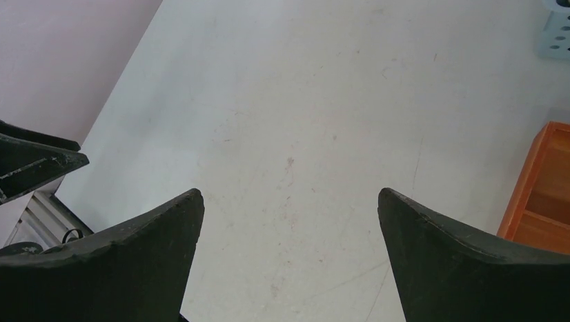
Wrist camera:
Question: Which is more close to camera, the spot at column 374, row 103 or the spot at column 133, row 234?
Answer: spot at column 133, row 234

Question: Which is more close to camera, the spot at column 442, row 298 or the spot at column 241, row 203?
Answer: spot at column 442, row 298

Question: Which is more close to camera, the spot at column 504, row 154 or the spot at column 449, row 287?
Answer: spot at column 449, row 287

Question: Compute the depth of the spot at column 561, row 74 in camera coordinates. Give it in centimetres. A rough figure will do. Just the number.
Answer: 32

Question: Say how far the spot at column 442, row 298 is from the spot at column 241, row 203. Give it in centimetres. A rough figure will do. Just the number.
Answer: 37

